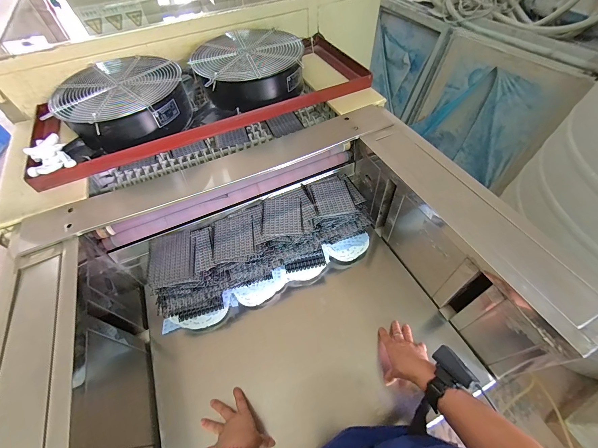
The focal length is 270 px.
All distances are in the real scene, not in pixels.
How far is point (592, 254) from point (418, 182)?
71.8 cm

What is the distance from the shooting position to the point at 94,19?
1964 mm

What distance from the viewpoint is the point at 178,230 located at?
67.8cm

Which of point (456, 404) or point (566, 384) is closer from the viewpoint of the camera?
point (456, 404)

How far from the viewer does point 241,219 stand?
2.323 ft

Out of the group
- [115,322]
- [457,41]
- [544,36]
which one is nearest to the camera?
[115,322]

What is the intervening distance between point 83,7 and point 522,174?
2.902 metres

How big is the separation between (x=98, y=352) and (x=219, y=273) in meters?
0.263

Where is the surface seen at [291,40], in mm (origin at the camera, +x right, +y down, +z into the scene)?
(-22, -538, 792)

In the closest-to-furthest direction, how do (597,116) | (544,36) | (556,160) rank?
(597,116), (556,160), (544,36)

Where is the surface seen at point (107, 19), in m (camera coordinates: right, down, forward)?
(-1.418, -1.513, 2.004)

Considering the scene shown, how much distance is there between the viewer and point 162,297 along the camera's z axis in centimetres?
62.6

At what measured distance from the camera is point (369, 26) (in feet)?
3.412

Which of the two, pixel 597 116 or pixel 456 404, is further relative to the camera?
pixel 597 116

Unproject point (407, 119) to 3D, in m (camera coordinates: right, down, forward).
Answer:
(0.755, -0.726, 1.888)

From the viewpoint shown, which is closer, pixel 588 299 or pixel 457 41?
pixel 588 299

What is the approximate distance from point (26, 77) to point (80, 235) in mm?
544

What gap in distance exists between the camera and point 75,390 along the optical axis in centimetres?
41.2

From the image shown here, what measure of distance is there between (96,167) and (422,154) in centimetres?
82.8

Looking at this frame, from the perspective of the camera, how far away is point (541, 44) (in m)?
1.226

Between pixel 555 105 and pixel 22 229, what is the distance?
1.887 metres

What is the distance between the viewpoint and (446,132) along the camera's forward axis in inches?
65.90

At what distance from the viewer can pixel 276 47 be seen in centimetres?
78.1
